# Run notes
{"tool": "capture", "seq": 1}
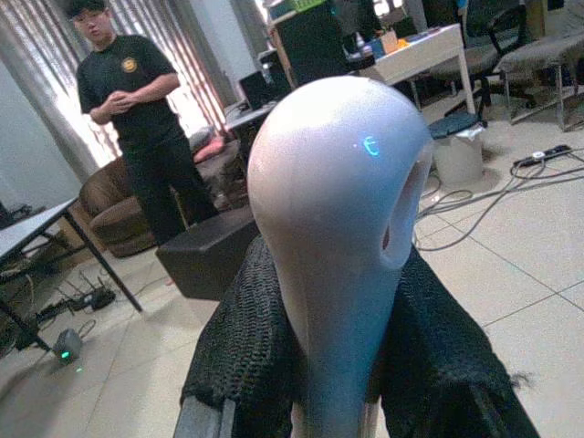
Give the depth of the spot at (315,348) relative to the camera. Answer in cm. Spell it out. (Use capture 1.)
six centimetres

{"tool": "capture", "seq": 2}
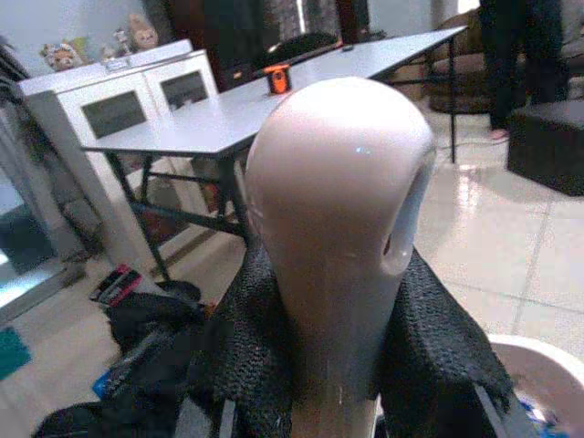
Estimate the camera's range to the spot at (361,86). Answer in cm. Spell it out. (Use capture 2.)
seven centimetres

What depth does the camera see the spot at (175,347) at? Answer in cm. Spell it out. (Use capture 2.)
eighty-six centimetres

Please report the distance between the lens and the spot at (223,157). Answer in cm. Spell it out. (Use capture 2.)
seventy-four centimetres

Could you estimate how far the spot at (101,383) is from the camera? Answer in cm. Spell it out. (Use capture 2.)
eighty-three centimetres

